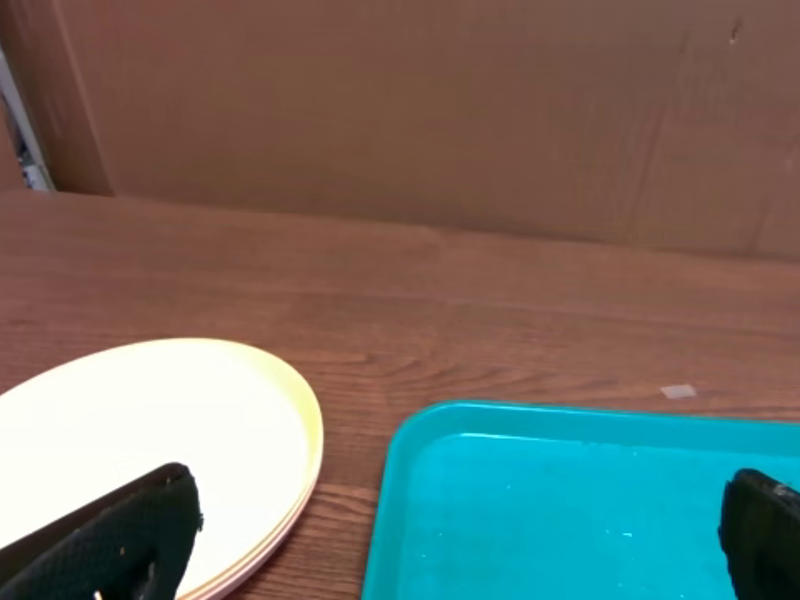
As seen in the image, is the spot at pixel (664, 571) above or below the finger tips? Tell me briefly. The spot at pixel (664, 571) appears below the finger tips in the image.
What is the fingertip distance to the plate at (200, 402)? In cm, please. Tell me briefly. approx 28.7 cm
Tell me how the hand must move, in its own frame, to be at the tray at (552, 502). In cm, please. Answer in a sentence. The tray at (552, 502) is 5.1 cm to the right, 15.8 cm down and 14.8 cm forward.
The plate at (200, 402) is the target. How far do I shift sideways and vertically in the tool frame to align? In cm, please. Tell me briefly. Go 16.0 cm to the left and 12.9 cm down.
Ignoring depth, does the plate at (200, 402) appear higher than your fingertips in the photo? Yes.
